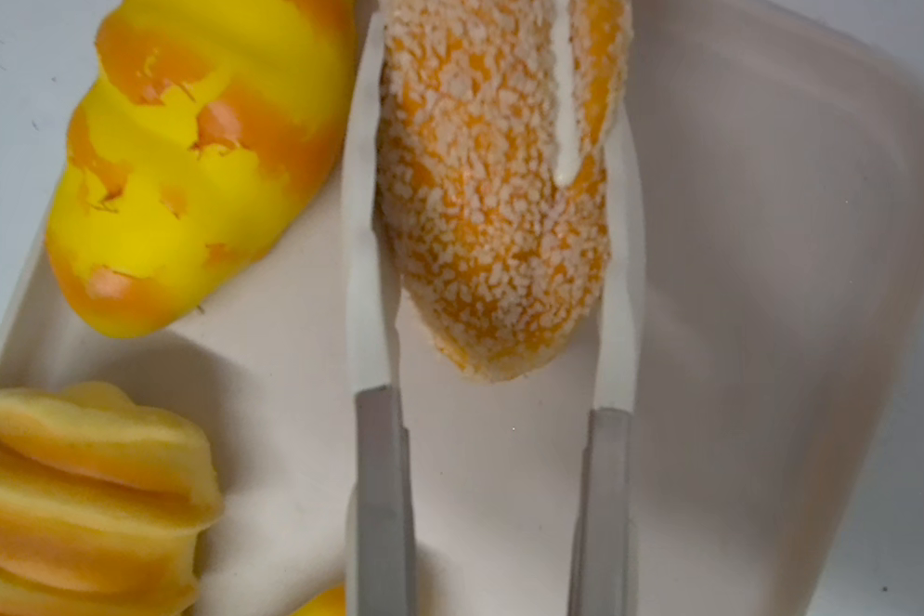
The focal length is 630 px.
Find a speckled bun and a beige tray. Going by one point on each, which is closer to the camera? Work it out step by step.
Speckled bun: at (492, 195), depth ≈ 11.9 cm
Beige tray: at (796, 160), depth ≈ 17.6 cm
Compare the depths: 11.9 < 17.6
Closer to the camera: speckled bun
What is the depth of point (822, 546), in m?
0.174
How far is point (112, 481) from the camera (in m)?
0.149
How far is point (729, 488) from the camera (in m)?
0.175
